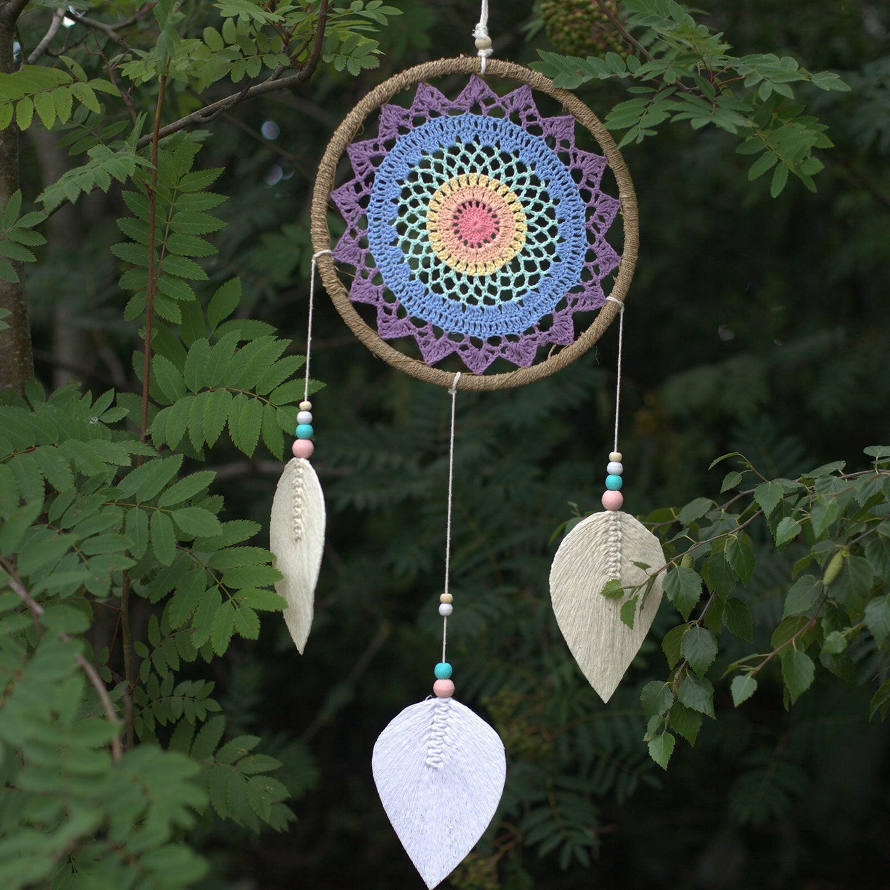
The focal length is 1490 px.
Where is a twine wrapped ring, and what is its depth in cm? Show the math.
Location: (476, 236)
Endpoints: (329, 145), (612, 319)
Apparent size = sqrt((612 - 329)^2 + (319 - 145)^2) = 332 px
Physical size ≈ 25.3 cm
Distance from the camera = focal length * physical size / apparent size = 1490 * 25.3 / 332 = 113.5 cm
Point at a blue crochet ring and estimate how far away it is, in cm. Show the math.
Location: (516, 276)
Endpoints: (406, 133), (546, 315)
Apparent size = sqrt((546 - 406)^2 + (315 - 133)^2) = 230 px
Physical size ≈ 17.6 cm
Distance from the camera = focal length * physical size / apparent size = 1490 * 17.6 / 230 = 114.0 cm
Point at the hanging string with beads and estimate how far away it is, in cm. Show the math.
Location: (446, 595)
Endpoints: (443, 697), (459, 371)
Apparent size = sqrt((459 - 443)^2 + (697 - 371)^2) = 326 px
Physical size ≈ 24.7 cm
Distance from the camera = focal length * physical size / apparent size = 1490 * 24.7 / 326 = 112.9 cm
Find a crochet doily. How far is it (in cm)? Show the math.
Location: (476, 226)
Endpoints: (383, 106), (567, 343)
Apparent size = sqrt((567 - 383)^2 + (343 - 106)^2) = 300 px
Physical size ≈ 23.0 cm
Distance from the camera = focal length * physical size / apparent size = 1490 * 23.0 / 300 = 114.2 cm
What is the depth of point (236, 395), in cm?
115.1
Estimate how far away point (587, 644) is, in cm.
110.6
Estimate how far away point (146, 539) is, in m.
1.091
